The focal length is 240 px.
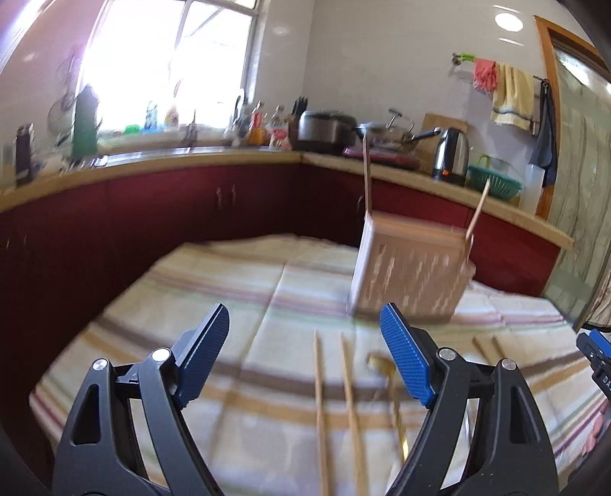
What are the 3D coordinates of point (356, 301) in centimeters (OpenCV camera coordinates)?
(7.2, 8.0, 32.4)

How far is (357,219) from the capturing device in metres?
0.90

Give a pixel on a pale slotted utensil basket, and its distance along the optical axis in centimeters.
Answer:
(411, 275), 28.9 centimeters

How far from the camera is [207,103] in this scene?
115.5cm

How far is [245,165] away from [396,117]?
688 mm

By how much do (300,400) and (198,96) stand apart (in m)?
1.52

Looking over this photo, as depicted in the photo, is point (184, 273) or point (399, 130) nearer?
point (184, 273)

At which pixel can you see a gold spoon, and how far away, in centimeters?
(382, 365), 25.2 centimeters

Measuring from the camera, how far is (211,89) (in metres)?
1.14

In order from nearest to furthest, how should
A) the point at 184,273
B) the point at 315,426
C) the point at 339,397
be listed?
the point at 315,426
the point at 339,397
the point at 184,273

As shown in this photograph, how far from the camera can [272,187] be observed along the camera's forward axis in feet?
3.06

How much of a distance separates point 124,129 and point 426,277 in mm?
1343

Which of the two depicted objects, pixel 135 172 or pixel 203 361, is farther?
pixel 135 172

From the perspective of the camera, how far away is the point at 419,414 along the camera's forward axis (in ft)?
0.61

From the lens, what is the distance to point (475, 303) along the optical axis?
1.264 feet

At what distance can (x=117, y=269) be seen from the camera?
53.7cm

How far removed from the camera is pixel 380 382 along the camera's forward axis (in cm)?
23.3

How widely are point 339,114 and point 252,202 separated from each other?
0.63 meters

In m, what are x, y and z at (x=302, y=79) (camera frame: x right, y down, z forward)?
(-0.024, -1.300, 1.501)
